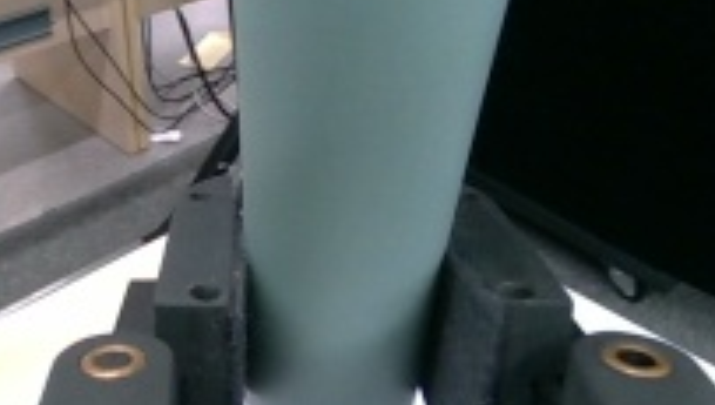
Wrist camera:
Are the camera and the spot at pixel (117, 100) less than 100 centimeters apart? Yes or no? No.
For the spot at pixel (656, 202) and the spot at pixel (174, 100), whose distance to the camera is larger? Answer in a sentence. Out of the spot at pixel (656, 202) and the spot at pixel (174, 100), the one further from the camera is the spot at pixel (174, 100).
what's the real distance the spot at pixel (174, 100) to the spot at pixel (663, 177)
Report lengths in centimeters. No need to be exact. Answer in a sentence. Measured point to point, the spot at pixel (174, 100) and the spot at pixel (663, 177) are 131 centimeters apart.
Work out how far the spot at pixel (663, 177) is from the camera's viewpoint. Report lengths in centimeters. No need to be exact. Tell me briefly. The spot at pixel (663, 177) sits 86 centimeters from the camera.
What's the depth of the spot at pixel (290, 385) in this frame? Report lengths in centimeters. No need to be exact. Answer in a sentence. The camera depth at the spot at pixel (290, 385) is 9 centimeters.
